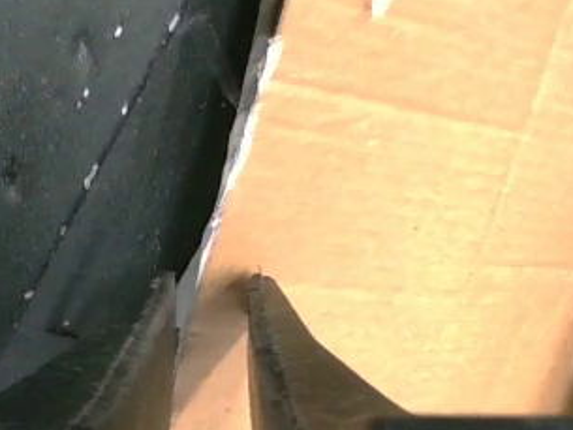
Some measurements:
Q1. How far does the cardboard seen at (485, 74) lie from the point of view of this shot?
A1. Approx. 16.3 centimeters

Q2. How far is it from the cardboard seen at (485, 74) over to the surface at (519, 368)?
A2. Approx. 9.0 centimeters

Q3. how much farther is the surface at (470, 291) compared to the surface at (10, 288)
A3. Approx. 6.0 centimeters

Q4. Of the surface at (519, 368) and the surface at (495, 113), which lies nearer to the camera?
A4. The surface at (495, 113)

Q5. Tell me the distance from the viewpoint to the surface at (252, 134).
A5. Approx. 14.2 centimeters

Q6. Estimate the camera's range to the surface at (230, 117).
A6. Approx. 14.6 centimeters

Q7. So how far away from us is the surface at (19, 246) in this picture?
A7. Approx. 12.8 centimeters

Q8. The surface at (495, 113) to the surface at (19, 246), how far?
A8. Approx. 10.6 centimeters

